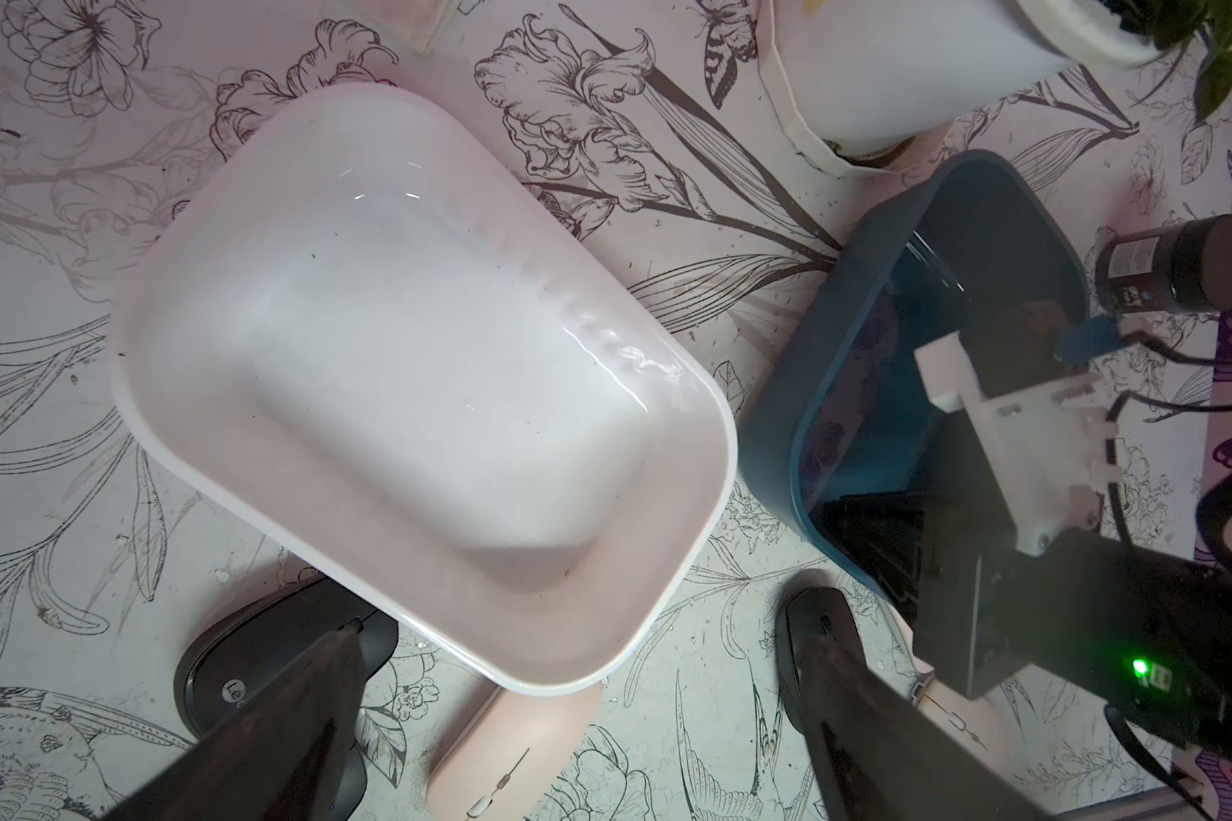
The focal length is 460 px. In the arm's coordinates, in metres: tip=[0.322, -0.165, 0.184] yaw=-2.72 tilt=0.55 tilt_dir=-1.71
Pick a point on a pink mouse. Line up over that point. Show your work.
Pink mouse: at (514, 752)
Spot straight below the gripper: (488, 494)
Offset right in the image ≈ 0.011 m
Offset up in the image ≈ -0.127 m
Image right, in the arm's axes = (cos(yaw), sin(yaw)) = (cos(-2.72), sin(-2.72)) = (-0.912, -0.409)
Image up, in the arm's axes = (-sin(yaw), cos(yaw)) = (0.409, -0.912)
Move = offset right × image right + offset up × image up = 0.011 × (-0.912, -0.409) + (-0.127) × (0.409, -0.912) = (-0.062, 0.111) m
Target = tip + move = (0.322, -0.165) + (-0.062, 0.111) = (0.260, -0.054) m
Length of the move = √((-0.062)² + 0.111²) = 0.127 m
Already lined up (within 0.02 m)? 0.127 ≥ 0.02, so no
